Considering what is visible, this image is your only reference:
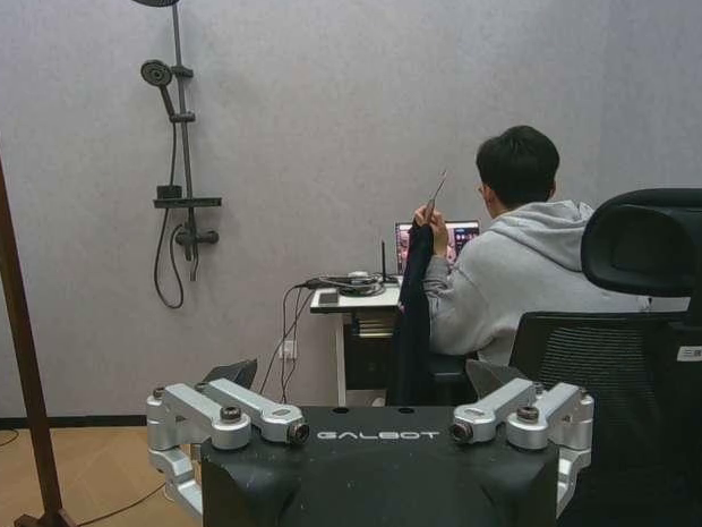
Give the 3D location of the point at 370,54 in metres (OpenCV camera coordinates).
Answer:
(0.086, -0.910, 1.935)

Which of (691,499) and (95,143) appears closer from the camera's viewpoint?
(691,499)

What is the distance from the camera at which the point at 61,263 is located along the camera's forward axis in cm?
209.4

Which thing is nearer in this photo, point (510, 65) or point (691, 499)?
point (691, 499)

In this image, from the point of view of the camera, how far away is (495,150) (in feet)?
3.616

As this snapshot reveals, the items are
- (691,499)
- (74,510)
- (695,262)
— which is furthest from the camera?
(74,510)

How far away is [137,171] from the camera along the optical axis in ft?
6.631

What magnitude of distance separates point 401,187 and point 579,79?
897mm

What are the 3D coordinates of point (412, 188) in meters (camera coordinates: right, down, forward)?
(0.280, -0.341, 2.031)

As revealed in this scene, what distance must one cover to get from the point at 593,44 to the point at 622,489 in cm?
181.2

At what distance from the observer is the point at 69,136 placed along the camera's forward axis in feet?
6.546

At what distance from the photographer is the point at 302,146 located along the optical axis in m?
2.002

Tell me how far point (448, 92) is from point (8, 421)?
2715 mm

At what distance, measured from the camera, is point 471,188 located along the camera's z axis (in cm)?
202.4

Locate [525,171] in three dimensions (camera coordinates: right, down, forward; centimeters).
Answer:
(41.7, -21.9, 106.7)

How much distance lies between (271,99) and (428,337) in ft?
4.514

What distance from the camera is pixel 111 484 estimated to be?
178.2 centimetres

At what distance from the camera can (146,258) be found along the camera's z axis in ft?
6.852

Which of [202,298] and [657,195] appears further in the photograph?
[202,298]

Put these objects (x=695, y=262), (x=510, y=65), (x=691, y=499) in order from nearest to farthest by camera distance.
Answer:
(x=695, y=262) → (x=691, y=499) → (x=510, y=65)

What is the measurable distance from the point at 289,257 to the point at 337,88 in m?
0.791

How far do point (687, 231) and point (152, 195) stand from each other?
2.010 m

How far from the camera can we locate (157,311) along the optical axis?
213.2cm
